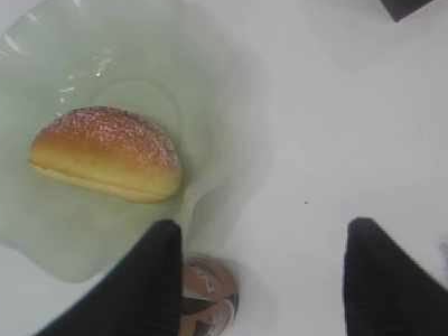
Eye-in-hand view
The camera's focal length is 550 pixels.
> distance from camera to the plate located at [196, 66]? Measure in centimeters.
Approx. 41.9 centimeters.
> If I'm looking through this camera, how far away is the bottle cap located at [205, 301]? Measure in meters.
Approx. 0.327 meters.
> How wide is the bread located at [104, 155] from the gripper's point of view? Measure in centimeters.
Approx. 5.9 centimeters.
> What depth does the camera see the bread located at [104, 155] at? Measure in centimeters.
Approx. 37.7 centimeters.
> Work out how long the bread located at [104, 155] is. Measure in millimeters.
Approx. 105 millimeters.
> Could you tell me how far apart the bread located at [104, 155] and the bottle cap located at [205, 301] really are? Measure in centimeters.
Approx. 12.1 centimeters.
